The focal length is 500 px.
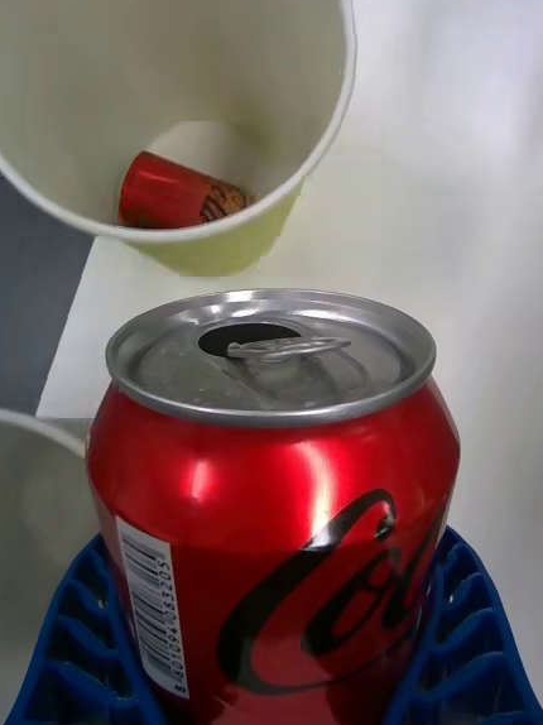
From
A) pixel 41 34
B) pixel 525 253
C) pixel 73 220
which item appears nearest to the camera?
pixel 73 220

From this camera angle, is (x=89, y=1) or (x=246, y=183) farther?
(x=246, y=183)

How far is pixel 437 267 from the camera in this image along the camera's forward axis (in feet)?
1.621

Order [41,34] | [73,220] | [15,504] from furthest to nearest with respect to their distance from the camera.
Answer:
1. [15,504]
2. [41,34]
3. [73,220]

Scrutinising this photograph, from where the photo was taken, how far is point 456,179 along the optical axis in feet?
1.639

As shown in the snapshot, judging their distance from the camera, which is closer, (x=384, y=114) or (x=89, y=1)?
(x=89, y=1)

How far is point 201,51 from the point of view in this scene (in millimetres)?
396

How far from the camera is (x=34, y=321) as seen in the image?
488mm

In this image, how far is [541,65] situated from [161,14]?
39.3 cm

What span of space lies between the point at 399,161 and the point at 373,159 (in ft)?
0.089

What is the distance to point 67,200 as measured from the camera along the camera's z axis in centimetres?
32.1

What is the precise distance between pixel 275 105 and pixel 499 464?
391 mm

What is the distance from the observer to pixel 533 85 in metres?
0.503

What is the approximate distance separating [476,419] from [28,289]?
46.1 centimetres

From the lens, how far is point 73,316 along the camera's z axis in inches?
19.01

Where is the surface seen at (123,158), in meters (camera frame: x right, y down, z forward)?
(-0.135, -0.185, 0.449)

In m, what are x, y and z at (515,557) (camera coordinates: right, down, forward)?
(0.238, 0.190, 0.478)

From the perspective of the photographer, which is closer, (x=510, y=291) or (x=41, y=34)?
(x=41, y=34)

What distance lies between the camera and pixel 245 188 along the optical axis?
0.476m

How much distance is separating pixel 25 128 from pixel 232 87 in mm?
197

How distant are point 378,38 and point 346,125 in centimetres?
9.8

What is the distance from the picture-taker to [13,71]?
29.5cm

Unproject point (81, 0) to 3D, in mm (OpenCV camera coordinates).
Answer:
(-123, -234, 318)
